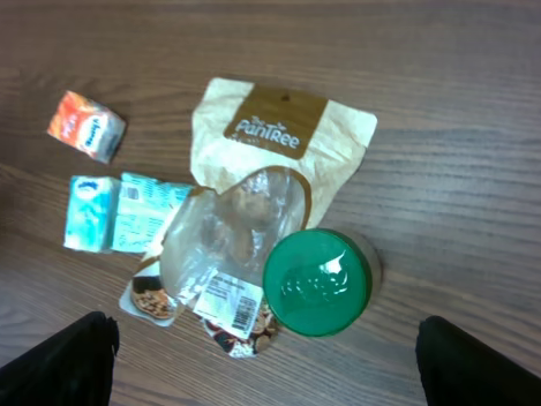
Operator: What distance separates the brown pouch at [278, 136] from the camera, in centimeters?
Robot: 29.5 centimeters
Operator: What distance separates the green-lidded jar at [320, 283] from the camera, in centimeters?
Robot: 22.5 centimeters
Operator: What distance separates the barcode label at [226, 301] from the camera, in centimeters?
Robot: 27.7 centimeters
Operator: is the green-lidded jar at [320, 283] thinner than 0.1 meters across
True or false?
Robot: true
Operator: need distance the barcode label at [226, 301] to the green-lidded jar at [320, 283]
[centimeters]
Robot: 8.5 centimeters
